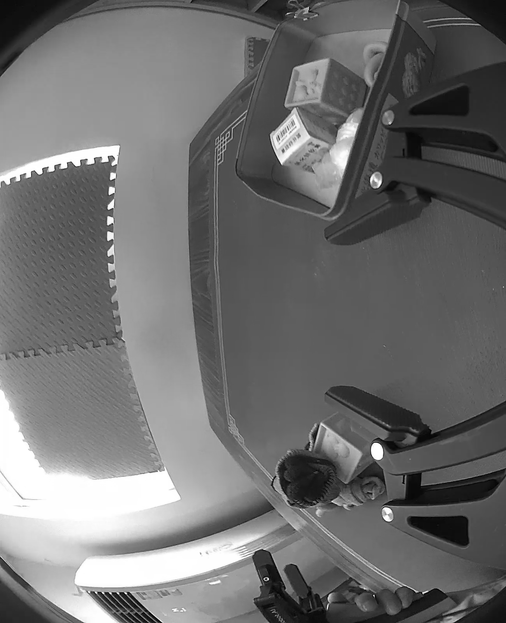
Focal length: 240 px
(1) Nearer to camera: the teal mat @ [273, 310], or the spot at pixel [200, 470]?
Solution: the teal mat @ [273, 310]
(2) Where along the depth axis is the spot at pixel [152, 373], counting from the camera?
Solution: 68.3 centimeters
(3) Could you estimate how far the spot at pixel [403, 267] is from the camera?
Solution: 16.9 centimeters
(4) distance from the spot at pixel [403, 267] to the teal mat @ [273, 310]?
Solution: 20.0 centimeters
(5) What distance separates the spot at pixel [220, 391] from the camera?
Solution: 61.2 centimeters
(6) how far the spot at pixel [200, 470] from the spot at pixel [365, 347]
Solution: 96.3 centimeters
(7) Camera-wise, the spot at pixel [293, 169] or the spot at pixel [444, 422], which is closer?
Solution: the spot at pixel [444, 422]
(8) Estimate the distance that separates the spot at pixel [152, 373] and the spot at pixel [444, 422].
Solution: 74.8 centimeters
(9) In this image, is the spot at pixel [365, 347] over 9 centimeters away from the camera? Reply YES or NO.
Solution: YES
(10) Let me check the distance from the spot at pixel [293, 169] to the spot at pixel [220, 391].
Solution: 54.8 centimeters
